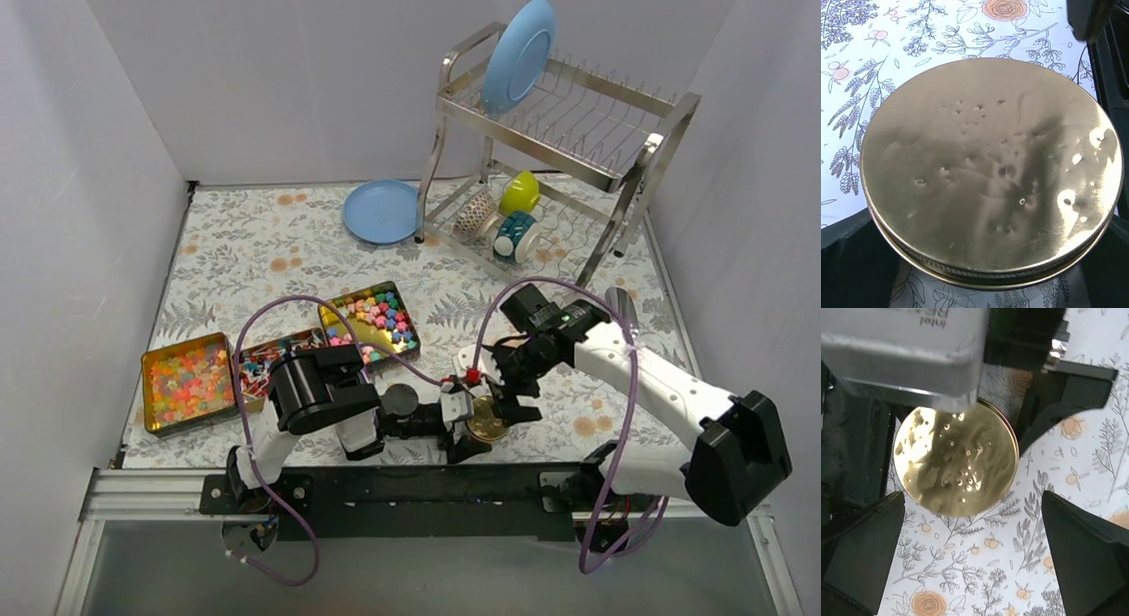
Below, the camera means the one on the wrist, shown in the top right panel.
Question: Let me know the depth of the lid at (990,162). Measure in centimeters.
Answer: Approx. 9 cm

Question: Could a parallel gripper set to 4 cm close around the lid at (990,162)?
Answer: No

